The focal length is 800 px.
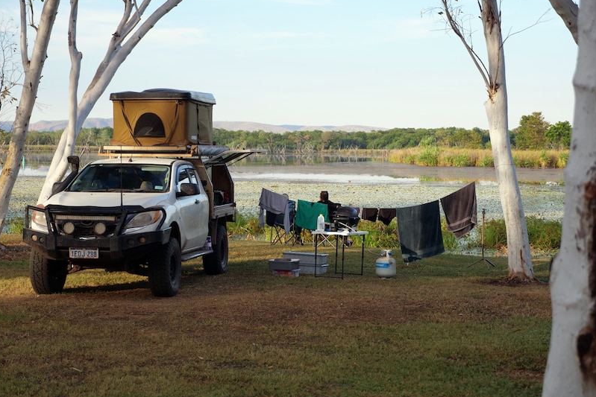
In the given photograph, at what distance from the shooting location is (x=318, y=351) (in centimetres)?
733

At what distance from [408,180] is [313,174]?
32.2ft

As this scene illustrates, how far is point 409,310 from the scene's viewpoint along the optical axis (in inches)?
378

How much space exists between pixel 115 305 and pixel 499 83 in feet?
21.7

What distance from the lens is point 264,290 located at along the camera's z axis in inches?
438

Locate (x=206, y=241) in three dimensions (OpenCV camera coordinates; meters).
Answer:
(-1.42, 0.68, 12.58)

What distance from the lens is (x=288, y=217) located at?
17.7 m

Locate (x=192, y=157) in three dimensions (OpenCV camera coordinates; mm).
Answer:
(-1607, -622, 12212)

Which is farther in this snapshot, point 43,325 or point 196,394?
point 43,325

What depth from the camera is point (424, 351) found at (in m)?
7.34

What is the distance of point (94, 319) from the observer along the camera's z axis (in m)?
8.77

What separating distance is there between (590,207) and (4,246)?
45.9 feet

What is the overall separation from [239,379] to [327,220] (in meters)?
10.0

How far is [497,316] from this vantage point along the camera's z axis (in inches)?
366

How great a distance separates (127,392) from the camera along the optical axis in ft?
19.1

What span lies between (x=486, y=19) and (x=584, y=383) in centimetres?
960

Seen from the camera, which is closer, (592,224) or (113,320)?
(592,224)

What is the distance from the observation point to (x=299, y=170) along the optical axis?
2460 inches

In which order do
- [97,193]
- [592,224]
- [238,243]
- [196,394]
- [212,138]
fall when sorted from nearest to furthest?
[592,224] → [196,394] → [97,193] → [212,138] → [238,243]

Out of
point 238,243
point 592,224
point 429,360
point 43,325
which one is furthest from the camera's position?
point 238,243

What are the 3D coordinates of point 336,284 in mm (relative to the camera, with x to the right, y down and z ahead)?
(563, 1280, 11888)

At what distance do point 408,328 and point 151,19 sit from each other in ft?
35.1
